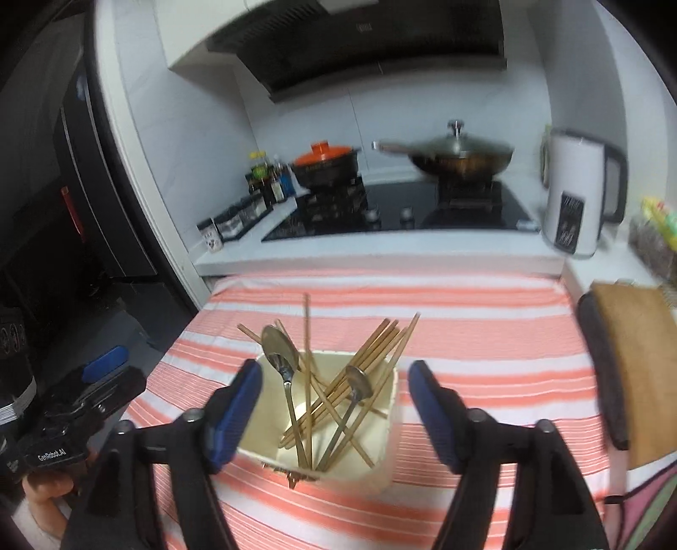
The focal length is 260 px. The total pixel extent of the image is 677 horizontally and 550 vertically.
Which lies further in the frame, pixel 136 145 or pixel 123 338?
pixel 123 338

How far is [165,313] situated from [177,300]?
24.4 centimetres

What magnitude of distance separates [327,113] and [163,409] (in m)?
1.108

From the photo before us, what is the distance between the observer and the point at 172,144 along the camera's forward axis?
2.098ft

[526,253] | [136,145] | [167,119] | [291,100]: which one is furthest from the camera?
[291,100]

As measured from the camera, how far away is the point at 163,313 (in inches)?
40.22

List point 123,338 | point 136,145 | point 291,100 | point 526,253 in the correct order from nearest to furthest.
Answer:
1. point 526,253
2. point 136,145
3. point 291,100
4. point 123,338

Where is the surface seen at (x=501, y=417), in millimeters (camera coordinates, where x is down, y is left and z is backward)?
(161, -216, -255)

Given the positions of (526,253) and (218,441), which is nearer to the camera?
(218,441)

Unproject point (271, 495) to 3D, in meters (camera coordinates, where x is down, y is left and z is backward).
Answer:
(0.260, 0.080, -0.251)

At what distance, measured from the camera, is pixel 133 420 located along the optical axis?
0.379 m

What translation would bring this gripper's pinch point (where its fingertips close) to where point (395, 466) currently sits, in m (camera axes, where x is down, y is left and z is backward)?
(0.169, -0.072, -0.121)

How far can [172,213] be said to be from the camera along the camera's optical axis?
69.0 centimetres

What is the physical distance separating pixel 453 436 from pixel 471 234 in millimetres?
540

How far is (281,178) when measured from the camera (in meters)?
1.034

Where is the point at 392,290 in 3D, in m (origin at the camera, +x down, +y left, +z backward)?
(-0.004, -0.115, -0.503)

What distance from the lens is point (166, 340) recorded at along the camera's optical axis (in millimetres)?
1271

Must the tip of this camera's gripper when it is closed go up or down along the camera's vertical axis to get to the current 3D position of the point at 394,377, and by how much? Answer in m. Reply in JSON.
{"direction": "down", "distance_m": 0.041}

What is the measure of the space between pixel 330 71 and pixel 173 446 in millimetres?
1032

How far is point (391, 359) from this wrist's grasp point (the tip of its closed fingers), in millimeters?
120

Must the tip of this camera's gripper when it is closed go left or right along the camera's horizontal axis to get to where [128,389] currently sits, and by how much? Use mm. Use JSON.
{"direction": "left", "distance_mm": 124}

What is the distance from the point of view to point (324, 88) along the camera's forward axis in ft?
2.607

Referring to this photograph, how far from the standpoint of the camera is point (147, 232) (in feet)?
2.160

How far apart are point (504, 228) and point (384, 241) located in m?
0.294

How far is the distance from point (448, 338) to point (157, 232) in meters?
0.822

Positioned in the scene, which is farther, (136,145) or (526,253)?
(136,145)

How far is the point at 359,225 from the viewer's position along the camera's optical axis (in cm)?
65.8
